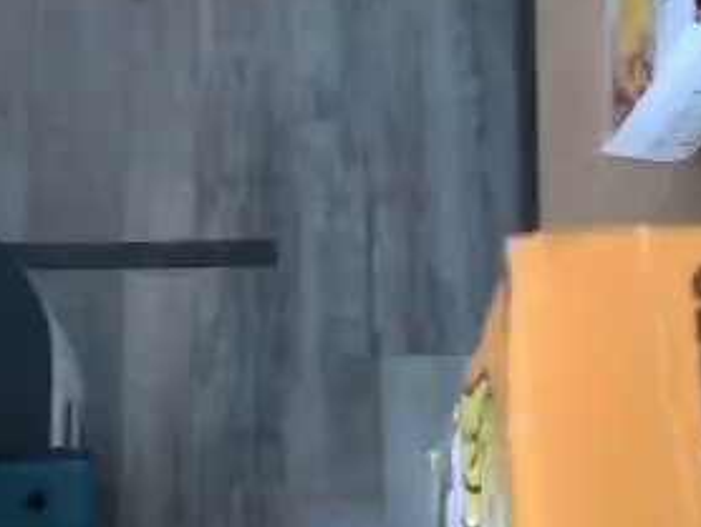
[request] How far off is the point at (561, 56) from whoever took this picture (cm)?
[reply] 102.1 cm
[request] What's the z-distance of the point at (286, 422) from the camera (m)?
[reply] 1.009 m
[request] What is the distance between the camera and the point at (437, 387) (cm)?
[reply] 102.2 cm
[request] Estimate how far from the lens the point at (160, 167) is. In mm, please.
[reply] 1057 mm
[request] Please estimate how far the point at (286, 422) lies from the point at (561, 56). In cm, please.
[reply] 30.5 cm
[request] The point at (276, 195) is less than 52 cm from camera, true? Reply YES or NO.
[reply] NO
